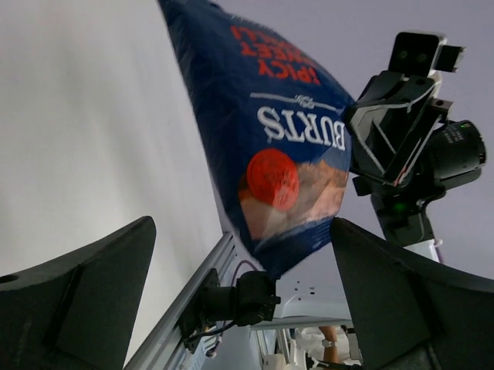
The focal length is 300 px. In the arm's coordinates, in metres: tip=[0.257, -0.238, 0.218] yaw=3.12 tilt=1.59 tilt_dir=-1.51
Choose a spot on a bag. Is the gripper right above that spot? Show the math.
Bag: at (268, 105)
Spot straight below the gripper: (244, 226)
Error right in the picture ≈ -0.032 m, after correcting for the viewing angle (in raw pixels, the point is right of the landing spot)
Error up in the picture ≈ 0.052 m
Picture right, in the arm's axes = (cos(yaw), sin(yaw)) = (cos(3.12), sin(3.12)) = (-1.000, 0.022)
Picture up, in the arm's axes = (-sin(yaw), cos(yaw)) = (-0.022, -1.000)
Move = error right × picture right + error up × picture up = -0.032 × (-1.000, 0.022) + 0.052 × (-0.022, -1.000) = (0.031, -0.053) m
Target = tip + move = (0.257, -0.238) + (0.031, -0.053) = (0.288, -0.291) m
Distance to move = √(0.031² + (-0.053)²) = 0.061 m
Lined up (within 0.02 m)? 0.061 ≥ 0.02, so no
